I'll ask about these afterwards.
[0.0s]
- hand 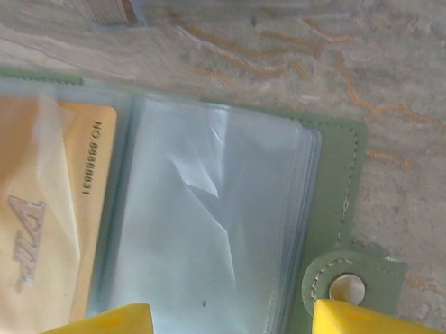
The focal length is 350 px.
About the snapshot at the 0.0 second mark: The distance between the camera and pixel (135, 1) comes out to 12 cm.
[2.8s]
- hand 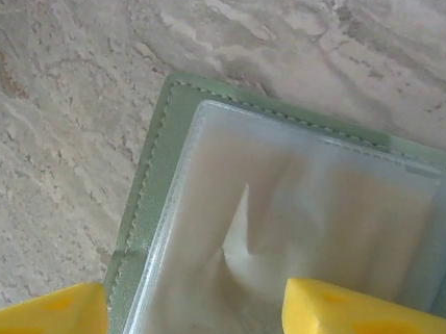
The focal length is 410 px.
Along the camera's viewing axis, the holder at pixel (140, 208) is 12 cm out.
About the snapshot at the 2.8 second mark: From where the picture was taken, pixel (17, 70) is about 14 cm away.
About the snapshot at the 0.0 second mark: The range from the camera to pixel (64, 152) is 13 cm.
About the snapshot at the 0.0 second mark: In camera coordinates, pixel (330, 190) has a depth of 12 cm.
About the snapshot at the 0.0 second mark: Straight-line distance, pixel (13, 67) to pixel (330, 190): 13 cm.
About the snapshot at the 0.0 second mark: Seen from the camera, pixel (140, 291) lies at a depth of 12 cm.
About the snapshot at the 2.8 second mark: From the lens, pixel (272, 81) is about 10 cm away.
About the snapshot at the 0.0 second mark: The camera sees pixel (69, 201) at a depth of 13 cm.
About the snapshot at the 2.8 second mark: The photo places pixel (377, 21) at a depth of 10 cm.
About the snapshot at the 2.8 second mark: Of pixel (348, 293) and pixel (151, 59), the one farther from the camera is pixel (151, 59).
